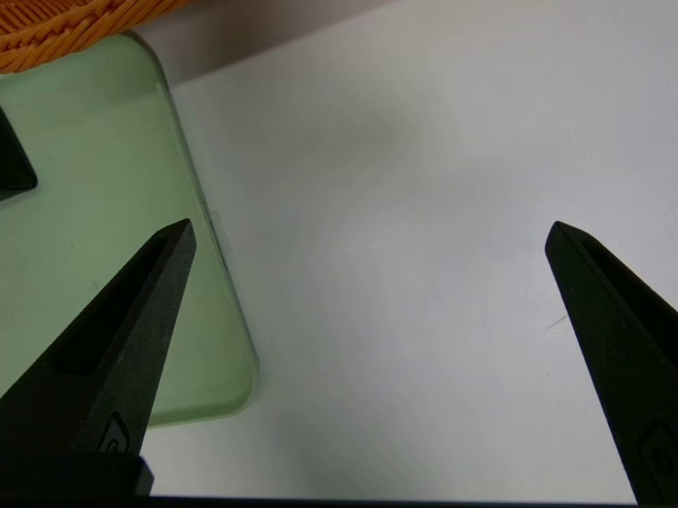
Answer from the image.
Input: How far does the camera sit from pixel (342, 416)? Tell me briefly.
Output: Looks like 31.9 centimeters.
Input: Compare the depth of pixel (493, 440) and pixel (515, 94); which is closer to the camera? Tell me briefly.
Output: Pixel (515, 94).
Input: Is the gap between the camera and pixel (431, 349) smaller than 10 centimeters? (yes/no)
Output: no
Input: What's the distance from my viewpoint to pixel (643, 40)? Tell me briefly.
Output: Looks like 24.0 centimeters.
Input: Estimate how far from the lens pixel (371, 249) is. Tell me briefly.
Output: Maybe 29.0 centimeters.
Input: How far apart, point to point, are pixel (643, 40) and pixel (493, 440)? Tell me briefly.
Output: Around 24.9 centimeters.
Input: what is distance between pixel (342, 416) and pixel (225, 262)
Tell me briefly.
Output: Looks like 13.5 centimeters.
